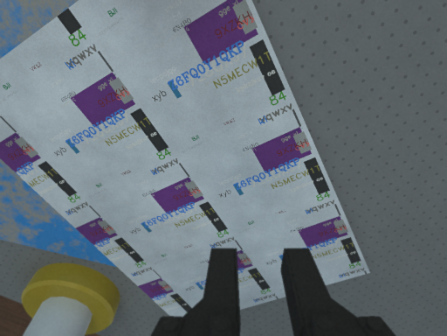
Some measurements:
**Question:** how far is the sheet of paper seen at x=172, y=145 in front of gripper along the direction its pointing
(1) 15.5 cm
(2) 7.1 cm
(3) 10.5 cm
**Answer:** (3) 10.5 cm

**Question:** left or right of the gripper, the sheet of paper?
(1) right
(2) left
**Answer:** (2) left

